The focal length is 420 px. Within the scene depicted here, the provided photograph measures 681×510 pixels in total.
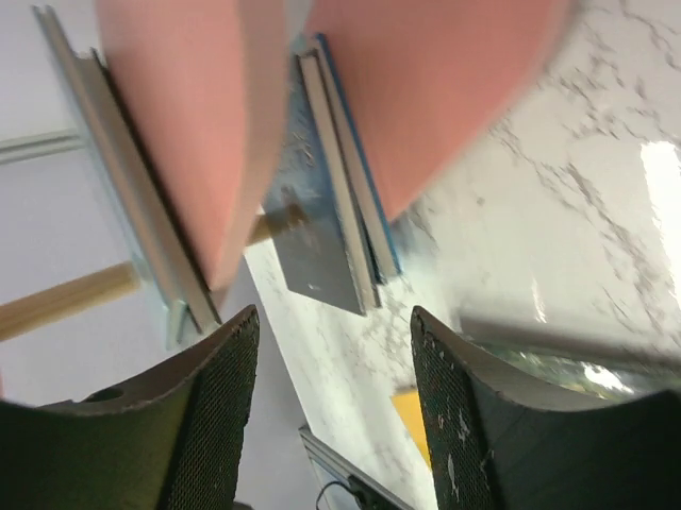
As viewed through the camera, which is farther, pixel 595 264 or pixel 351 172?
pixel 351 172

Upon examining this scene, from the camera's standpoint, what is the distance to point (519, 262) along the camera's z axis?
30.2 centimetres

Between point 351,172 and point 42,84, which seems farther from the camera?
point 42,84

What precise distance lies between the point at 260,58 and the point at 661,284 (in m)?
0.242

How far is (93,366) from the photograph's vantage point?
74.9 cm

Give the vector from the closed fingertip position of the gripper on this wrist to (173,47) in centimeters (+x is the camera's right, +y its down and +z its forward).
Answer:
(-6.3, -10.3, 1.4)

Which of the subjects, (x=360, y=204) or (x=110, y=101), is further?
(x=360, y=204)

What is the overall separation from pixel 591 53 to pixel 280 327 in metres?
0.675

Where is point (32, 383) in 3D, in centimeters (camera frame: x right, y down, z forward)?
(-52.2, 21.7, 70.2)

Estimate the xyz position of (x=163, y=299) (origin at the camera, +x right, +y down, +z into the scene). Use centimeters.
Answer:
(-9.7, 2.4, 23.0)

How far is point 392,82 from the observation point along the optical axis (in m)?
0.306

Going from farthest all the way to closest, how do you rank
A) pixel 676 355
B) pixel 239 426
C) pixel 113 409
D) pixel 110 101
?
1. pixel 110 101
2. pixel 676 355
3. pixel 239 426
4. pixel 113 409

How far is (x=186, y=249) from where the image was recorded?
10.28 inches

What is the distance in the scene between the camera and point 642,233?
0.229m

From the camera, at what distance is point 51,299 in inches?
14.30

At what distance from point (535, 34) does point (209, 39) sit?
171 millimetres

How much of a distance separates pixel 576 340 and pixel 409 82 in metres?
0.215

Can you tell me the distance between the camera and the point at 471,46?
24.5cm

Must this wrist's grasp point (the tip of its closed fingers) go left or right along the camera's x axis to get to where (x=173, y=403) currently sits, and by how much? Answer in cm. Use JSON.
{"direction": "left", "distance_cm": 2.6}

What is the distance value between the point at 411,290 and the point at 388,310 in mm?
57

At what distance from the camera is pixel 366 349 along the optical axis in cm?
54.4

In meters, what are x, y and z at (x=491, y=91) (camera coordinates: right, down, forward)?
(0.091, -0.098, 0.247)

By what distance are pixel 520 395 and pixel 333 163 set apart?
0.279 metres

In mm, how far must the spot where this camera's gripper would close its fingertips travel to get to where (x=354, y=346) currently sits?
433

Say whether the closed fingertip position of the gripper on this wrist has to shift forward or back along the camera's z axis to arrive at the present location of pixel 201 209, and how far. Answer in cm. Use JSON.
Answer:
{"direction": "forward", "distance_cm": 5.8}

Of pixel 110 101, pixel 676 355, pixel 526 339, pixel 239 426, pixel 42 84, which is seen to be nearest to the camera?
pixel 239 426

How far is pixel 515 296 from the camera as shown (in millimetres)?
316
